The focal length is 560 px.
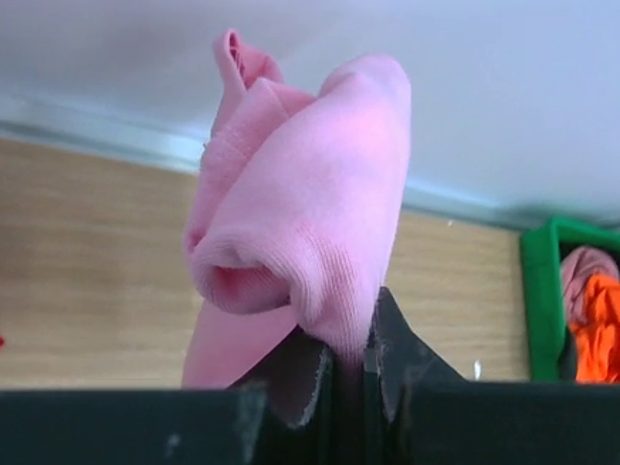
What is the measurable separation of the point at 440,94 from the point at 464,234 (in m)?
0.325

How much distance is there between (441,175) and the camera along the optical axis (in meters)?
0.627

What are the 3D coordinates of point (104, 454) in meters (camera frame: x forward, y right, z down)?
(0.033, -0.012, 0.013)

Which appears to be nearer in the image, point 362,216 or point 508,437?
point 508,437

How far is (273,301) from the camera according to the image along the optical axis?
0.410 feet

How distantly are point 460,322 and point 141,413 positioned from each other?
0.677m

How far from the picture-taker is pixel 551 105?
444mm

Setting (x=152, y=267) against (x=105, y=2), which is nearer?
(x=105, y=2)

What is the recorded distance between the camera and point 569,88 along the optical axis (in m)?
0.411

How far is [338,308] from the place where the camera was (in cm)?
10.9

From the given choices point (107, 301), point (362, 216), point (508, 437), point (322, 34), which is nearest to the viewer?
point (508, 437)

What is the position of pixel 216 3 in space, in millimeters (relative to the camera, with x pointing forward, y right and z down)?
(318, -52, -129)

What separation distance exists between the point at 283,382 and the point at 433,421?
5.2cm

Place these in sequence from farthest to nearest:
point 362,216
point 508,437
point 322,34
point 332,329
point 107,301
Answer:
1. point 107,301
2. point 322,34
3. point 362,216
4. point 332,329
5. point 508,437

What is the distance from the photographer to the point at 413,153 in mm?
563

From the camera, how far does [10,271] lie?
41.0cm

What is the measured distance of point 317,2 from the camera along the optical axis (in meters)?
0.315

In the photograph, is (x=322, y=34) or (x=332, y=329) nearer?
(x=332, y=329)

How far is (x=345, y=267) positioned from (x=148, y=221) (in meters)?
0.387

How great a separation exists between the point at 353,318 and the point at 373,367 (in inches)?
0.94

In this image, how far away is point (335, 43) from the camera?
1.171 ft

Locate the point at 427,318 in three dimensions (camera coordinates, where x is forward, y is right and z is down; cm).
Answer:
(64.3, 13.8, 10.0)

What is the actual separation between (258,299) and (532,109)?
401 millimetres
